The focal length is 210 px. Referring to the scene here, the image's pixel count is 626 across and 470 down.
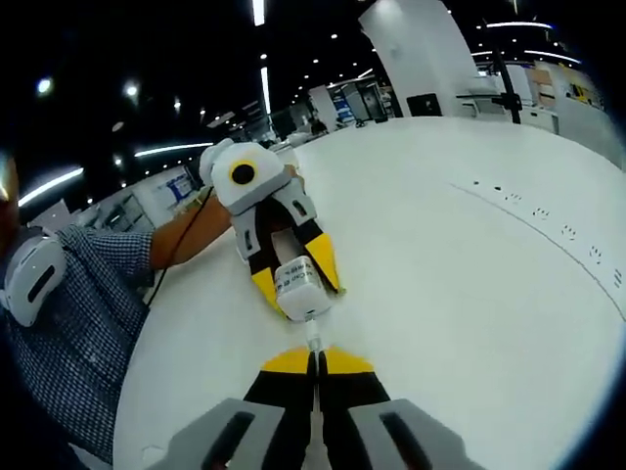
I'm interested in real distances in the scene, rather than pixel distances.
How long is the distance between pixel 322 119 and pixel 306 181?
6525 mm

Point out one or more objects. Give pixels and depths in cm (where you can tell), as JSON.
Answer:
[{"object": "Type-C cable plug", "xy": [313, 336]}, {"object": "adapter", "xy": [296, 286], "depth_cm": 15.5}]

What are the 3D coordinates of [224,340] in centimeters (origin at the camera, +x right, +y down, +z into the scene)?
(-9.9, 10.1, 19.0)

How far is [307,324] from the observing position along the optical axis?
0.16 metres

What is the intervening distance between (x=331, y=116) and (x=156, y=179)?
600.7 centimetres

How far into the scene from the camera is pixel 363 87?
5.04 m

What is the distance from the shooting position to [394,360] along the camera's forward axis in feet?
0.38

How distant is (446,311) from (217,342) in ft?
0.73

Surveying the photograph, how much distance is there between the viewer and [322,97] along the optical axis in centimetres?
536.7

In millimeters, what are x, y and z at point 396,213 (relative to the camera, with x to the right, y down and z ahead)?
(102, -42, 249)

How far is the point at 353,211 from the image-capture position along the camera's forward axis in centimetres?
30.0

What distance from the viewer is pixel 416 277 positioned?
0.531 ft

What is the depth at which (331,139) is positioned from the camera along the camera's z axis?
3.832 ft

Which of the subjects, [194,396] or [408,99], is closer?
[194,396]

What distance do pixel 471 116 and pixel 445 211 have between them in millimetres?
2630

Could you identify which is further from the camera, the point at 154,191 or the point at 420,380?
the point at 154,191

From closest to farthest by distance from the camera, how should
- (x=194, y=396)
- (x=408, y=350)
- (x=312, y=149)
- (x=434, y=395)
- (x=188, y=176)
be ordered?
(x=434, y=395), (x=408, y=350), (x=194, y=396), (x=312, y=149), (x=188, y=176)

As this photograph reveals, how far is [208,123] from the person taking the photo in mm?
4688
